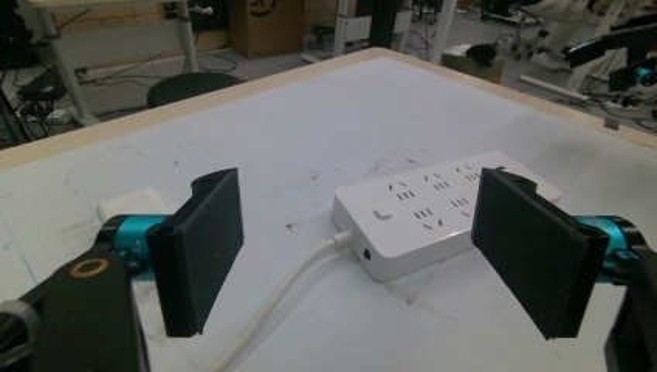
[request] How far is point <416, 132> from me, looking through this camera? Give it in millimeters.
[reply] 460mm
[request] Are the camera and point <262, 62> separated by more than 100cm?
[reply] Yep
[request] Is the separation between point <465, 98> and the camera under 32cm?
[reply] Nope
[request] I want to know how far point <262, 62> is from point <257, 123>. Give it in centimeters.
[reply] 224.1cm
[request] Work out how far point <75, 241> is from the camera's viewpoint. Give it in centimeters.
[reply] 26.7cm
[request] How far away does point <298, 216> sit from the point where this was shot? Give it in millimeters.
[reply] 312mm
